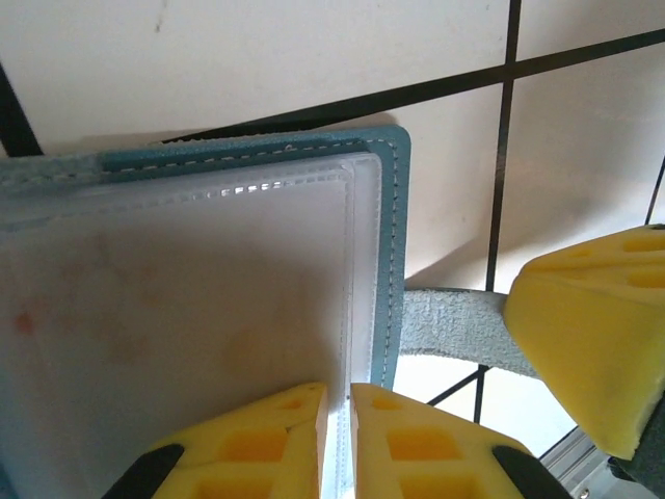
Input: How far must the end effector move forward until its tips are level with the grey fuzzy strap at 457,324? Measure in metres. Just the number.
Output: 0.024
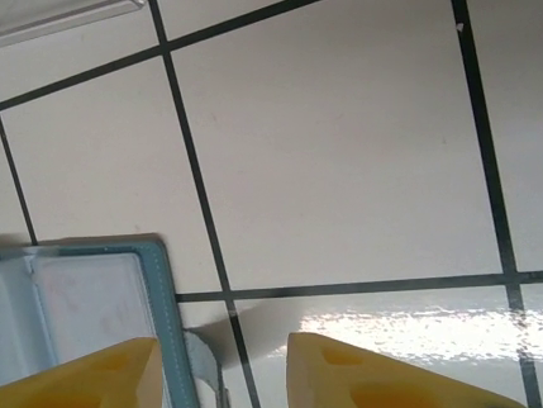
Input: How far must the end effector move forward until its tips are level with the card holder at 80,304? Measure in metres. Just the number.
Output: 0.108
